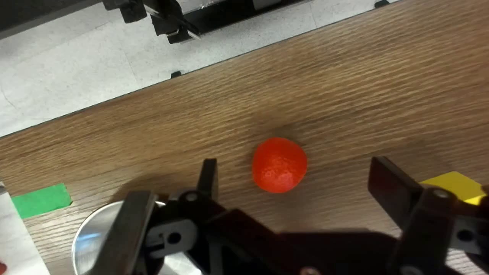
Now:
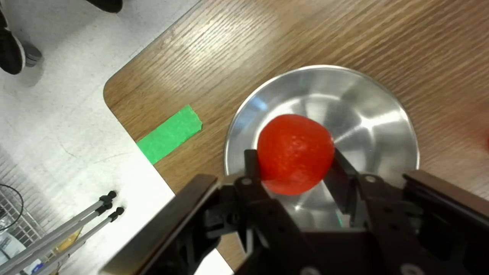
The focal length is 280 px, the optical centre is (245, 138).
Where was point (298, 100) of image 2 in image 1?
hidden
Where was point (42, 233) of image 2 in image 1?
out of view
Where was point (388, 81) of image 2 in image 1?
hidden
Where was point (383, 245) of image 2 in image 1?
on the gripper
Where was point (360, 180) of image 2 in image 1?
on the gripper
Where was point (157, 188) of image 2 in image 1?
hidden
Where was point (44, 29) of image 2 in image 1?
out of view
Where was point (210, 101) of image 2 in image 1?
[82, 186]
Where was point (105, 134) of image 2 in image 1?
[52, 96]
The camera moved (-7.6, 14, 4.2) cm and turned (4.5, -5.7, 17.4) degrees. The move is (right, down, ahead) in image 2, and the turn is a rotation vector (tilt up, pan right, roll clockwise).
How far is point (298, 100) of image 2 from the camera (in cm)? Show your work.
In image 1: hidden, so can't triangulate
Estimated depth ≈ 21.6 cm
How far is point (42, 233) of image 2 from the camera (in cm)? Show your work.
In image 1: out of view, so can't triangulate
Estimated depth ≈ 110.7 cm
